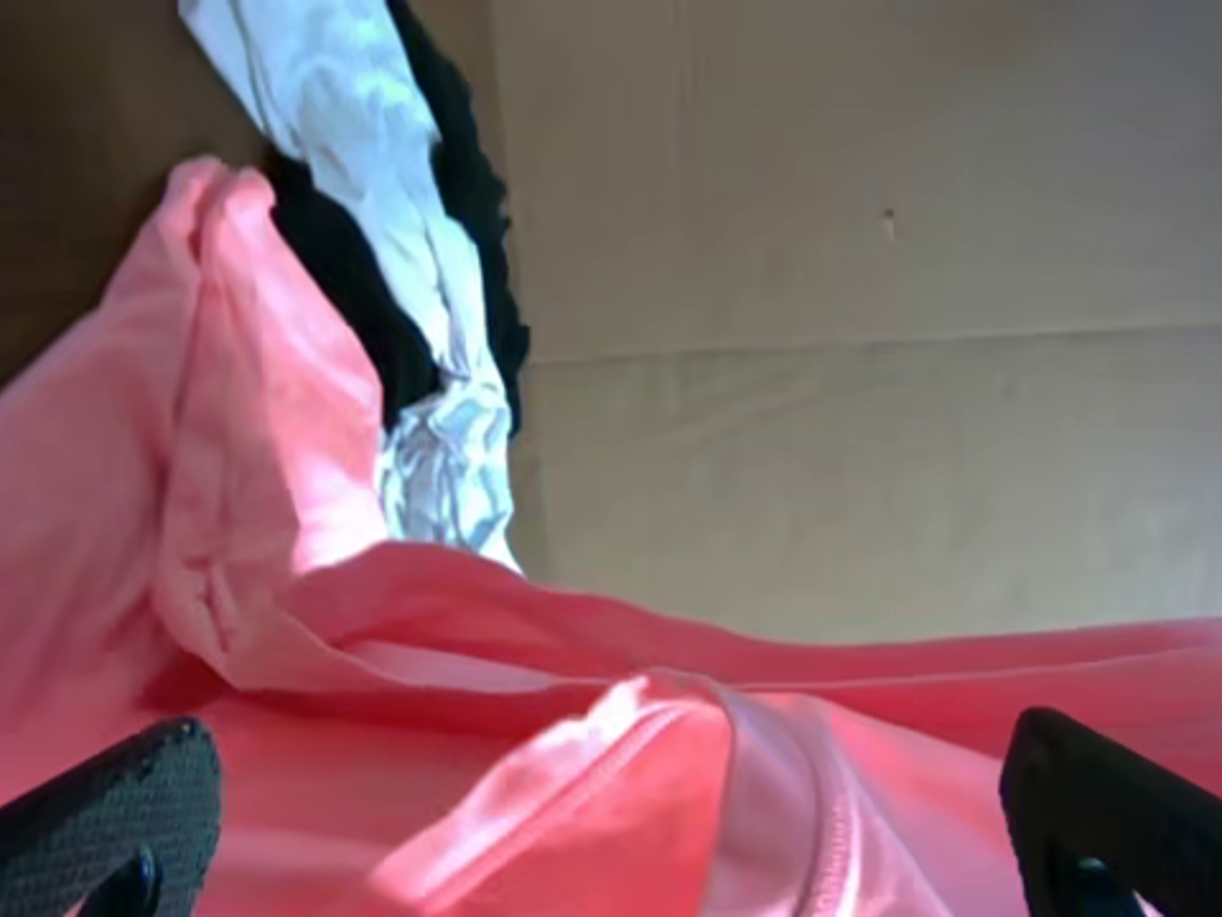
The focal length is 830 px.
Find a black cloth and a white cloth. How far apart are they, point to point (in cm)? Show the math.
Black cloth: at (319, 230), depth ≈ 44.8 cm
White cloth: at (309, 54), depth ≈ 44.2 cm
Gap across the image ≈ 9.3 cm
Depth gap = 44.8 - 44.2 = 0.6 cm
Total distance = √(gap across the image² + depth gap²) = √(9.3² + 0.6²) = 9.3 cm
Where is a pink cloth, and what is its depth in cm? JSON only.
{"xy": [212, 597], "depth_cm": 34.0}
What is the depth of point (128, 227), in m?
0.35
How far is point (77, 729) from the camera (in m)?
0.32
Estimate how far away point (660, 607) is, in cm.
93.9
